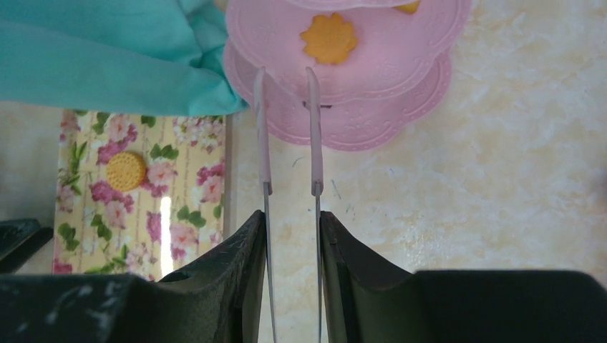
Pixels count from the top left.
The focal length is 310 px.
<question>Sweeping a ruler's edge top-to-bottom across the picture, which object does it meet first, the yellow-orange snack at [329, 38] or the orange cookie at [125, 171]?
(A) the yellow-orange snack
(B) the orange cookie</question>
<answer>(A)</answer>
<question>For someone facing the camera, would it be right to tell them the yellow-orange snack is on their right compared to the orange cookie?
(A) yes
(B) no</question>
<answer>(B)</answer>
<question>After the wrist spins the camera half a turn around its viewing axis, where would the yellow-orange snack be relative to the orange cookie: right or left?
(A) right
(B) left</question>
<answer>(B)</answer>
